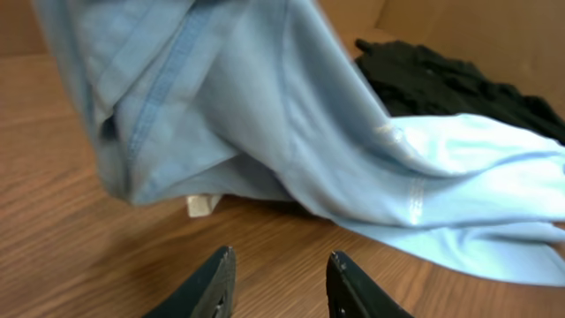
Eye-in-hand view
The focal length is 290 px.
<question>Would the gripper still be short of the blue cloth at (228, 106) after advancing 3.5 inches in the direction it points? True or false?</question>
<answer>false</answer>
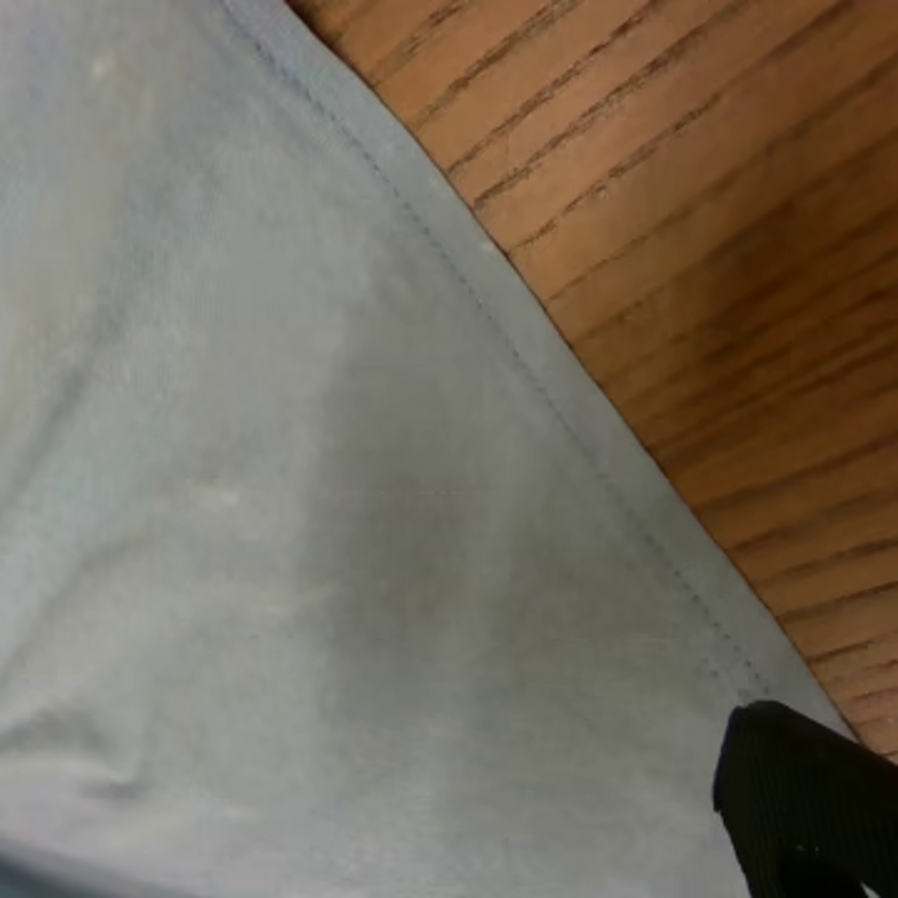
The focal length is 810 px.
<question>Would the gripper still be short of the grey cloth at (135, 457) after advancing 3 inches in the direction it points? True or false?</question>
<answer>true</answer>
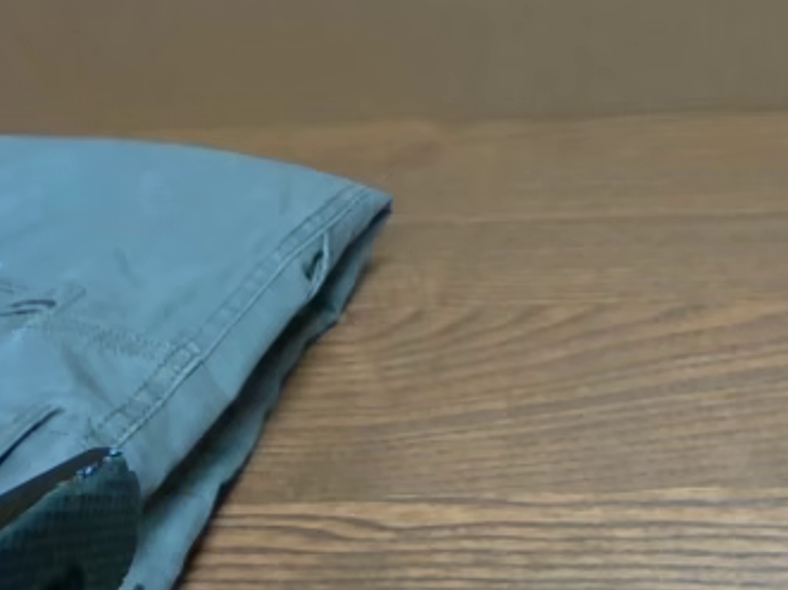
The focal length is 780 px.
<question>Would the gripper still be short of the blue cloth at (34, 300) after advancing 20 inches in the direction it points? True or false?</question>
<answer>false</answer>
